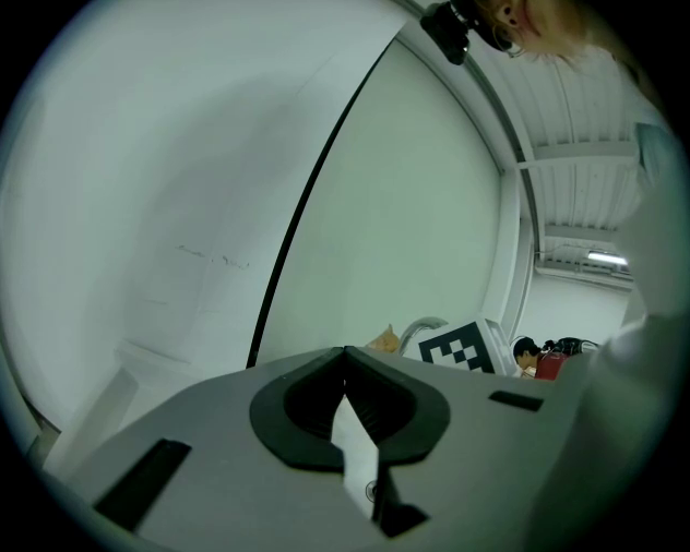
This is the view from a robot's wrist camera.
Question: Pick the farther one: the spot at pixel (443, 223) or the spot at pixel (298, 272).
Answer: the spot at pixel (443, 223)

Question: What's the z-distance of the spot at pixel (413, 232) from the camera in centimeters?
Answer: 59.9 cm

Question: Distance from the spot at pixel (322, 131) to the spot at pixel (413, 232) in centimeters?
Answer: 47.8 cm

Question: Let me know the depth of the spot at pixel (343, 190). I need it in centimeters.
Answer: 45.1 cm

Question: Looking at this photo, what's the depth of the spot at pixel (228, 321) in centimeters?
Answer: 23.1 cm

